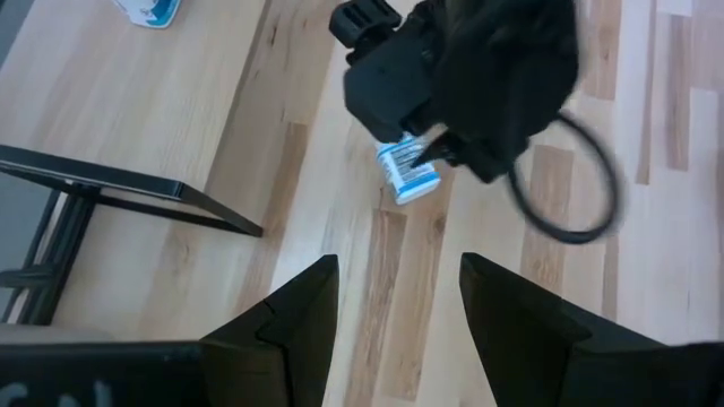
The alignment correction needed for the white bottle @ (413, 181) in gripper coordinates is 0.039 m right and 0.050 m down.
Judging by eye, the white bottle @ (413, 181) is 0.383 m from the camera.
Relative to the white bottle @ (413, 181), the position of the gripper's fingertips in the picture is lower.
